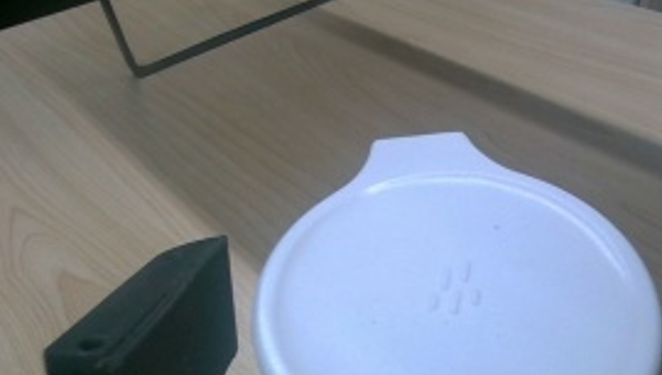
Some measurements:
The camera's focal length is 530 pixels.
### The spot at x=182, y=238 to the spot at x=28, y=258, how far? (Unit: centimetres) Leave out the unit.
8.8

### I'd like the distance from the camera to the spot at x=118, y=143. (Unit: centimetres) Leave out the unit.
42.0

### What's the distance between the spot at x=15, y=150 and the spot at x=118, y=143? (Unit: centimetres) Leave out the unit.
8.1

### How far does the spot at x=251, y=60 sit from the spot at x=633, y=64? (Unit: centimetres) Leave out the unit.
33.9

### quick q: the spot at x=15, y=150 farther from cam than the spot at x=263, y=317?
Yep

